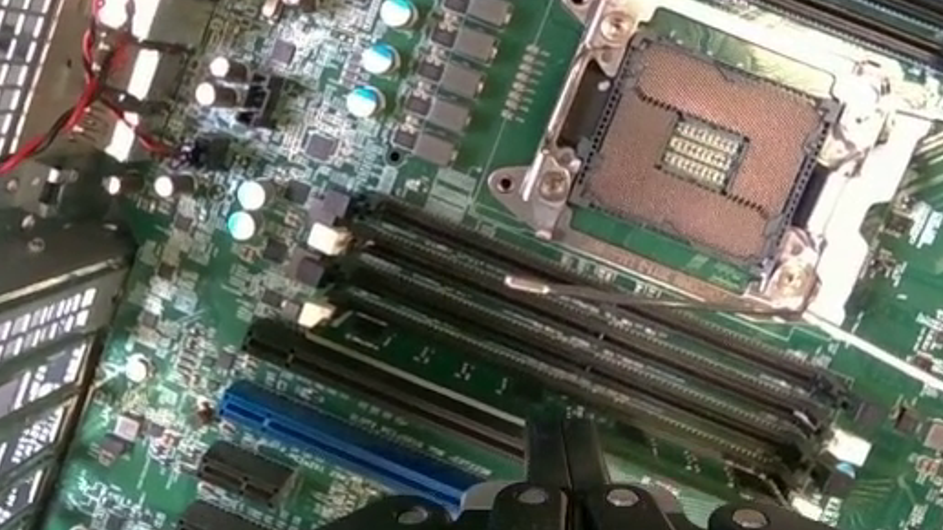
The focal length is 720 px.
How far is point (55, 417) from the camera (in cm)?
21.0
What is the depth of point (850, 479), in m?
0.190
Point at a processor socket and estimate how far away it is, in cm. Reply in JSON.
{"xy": [706, 147], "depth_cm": 20.1}
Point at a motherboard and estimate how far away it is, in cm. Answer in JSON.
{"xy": [742, 205], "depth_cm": 20.0}
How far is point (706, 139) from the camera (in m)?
0.200
